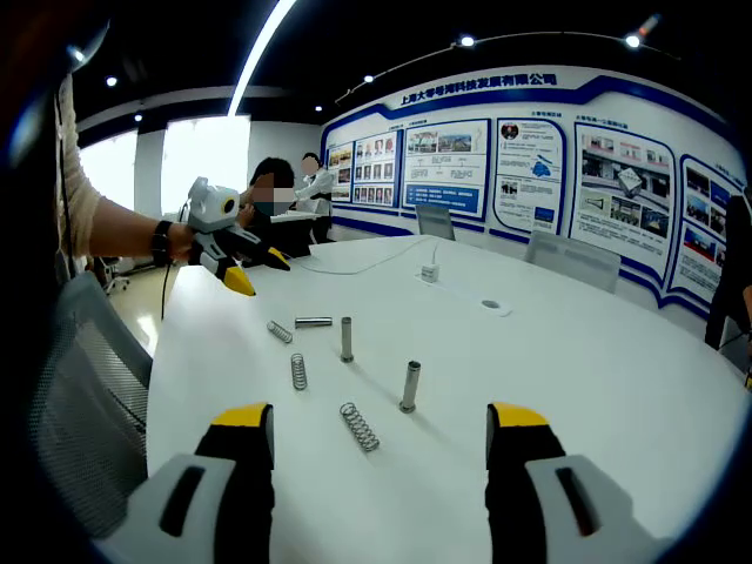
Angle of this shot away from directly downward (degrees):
70°
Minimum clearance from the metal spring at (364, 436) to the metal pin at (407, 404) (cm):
4.1 centimeters
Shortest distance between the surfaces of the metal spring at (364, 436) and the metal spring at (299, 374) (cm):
4.9 centimeters
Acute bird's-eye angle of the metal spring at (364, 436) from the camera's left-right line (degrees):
60°
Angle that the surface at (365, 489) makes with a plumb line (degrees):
90°
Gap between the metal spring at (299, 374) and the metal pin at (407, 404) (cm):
10.3 centimeters
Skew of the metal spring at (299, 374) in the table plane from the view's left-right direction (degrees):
70°
